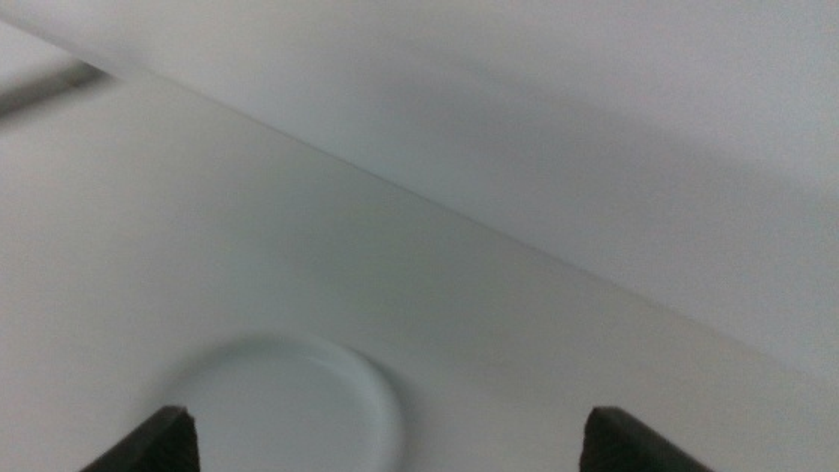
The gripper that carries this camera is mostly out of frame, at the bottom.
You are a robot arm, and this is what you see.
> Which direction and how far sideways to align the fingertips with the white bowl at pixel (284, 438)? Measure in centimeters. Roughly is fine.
Left 6 centimetres
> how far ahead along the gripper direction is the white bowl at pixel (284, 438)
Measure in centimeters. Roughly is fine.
33 centimetres
